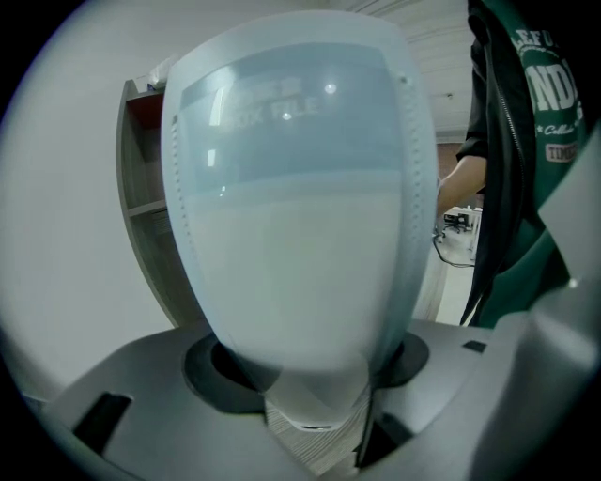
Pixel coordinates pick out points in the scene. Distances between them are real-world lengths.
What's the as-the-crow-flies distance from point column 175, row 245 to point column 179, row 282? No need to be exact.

Roughly 0.10 m.

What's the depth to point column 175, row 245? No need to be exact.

Its depth is about 0.29 m.

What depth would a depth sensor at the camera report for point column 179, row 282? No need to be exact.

The camera is 0.29 m from point column 179, row 282.

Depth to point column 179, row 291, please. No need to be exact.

0.28 m from the camera.

